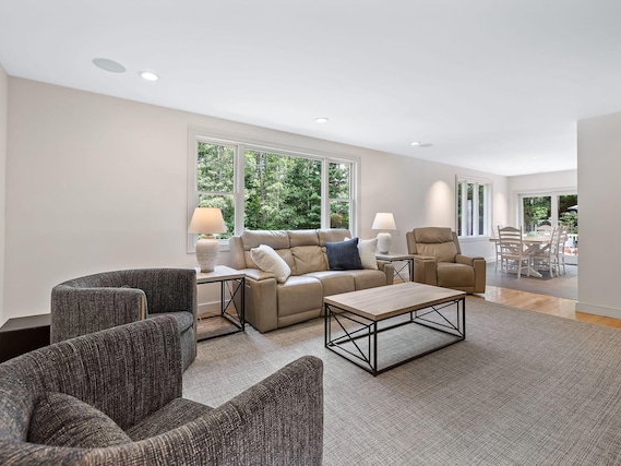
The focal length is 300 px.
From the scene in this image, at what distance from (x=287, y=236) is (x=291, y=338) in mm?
1417

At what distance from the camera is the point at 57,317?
181cm

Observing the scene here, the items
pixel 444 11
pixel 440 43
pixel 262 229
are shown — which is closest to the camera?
pixel 444 11

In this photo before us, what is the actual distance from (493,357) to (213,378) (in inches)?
85.4

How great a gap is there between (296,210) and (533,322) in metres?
3.18

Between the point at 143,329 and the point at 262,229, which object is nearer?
the point at 143,329

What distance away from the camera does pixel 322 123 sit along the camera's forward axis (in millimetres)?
3855

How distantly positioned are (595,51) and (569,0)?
0.83 metres

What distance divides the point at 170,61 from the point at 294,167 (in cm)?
228

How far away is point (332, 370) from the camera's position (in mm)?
2245

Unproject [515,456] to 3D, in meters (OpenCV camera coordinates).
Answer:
(0.97, 1.06, 1.40)

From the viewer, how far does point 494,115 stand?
3.55m

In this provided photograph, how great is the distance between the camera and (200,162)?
371cm

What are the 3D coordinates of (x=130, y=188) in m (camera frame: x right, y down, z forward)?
(-1.87, -0.47, 3.19)

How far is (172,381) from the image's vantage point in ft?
3.87

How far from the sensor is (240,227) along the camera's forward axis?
3921 millimetres

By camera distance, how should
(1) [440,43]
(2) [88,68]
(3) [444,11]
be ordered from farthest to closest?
(2) [88,68] → (1) [440,43] → (3) [444,11]

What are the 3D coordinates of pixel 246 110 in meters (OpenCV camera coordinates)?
(-0.72, -1.38, 3.42)

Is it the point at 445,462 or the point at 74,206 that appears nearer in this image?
the point at 445,462

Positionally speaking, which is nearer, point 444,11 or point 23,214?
point 444,11

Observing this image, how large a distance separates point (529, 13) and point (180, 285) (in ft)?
9.73

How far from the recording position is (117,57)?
7.79ft

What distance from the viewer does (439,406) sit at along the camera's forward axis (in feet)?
5.86
